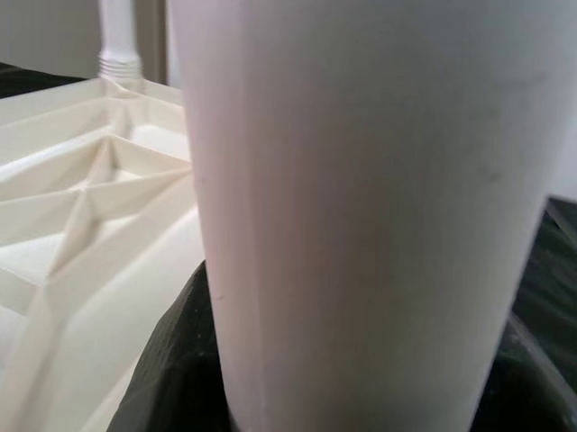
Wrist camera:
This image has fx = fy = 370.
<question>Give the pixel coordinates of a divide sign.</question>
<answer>I can't find the divide sign in this picture.</answer>
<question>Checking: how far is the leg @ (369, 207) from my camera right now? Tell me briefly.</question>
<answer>Estimated at 4.9 cm.</answer>
